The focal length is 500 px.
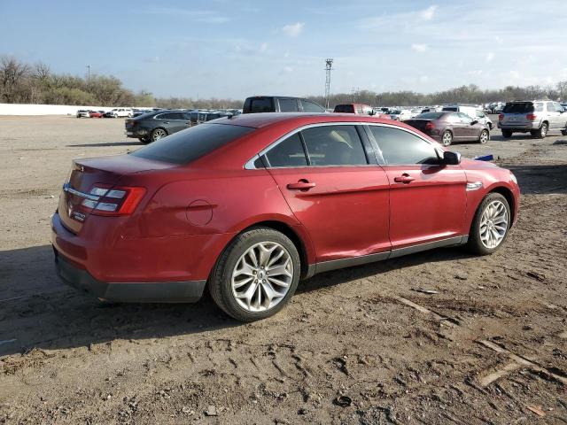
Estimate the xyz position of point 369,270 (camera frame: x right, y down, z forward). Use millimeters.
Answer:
(897, 603, 5242)

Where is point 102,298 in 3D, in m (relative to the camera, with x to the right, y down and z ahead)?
(-1.25, 0.60, 3.48)

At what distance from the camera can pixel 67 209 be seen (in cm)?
383

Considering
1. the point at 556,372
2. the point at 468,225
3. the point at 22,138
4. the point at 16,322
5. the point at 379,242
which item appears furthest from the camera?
the point at 22,138

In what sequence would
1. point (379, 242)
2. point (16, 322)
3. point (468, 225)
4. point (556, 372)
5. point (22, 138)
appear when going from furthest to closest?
point (22, 138) > point (468, 225) > point (379, 242) > point (16, 322) > point (556, 372)

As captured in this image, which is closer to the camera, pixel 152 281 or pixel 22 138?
pixel 152 281

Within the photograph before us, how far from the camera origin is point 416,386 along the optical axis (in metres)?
3.05

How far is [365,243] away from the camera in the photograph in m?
4.54

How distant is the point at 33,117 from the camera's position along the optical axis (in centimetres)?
7069

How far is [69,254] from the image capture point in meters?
3.64

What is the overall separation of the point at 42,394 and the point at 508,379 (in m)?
2.81

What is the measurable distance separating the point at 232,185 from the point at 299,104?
44.7ft

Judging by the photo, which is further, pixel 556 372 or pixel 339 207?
pixel 339 207

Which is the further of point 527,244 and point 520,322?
point 527,244

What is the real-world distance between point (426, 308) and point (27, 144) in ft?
71.3

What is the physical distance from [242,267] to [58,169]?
10.7 meters

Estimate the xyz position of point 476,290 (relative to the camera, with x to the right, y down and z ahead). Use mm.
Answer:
(1788, 727, 4684)

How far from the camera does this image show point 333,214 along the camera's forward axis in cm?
426

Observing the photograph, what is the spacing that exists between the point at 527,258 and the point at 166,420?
14.8 ft

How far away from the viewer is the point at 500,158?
52.3 feet

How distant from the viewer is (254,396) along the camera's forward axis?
295cm

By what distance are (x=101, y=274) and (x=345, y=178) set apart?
2.13 m

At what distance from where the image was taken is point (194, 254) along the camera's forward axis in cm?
358
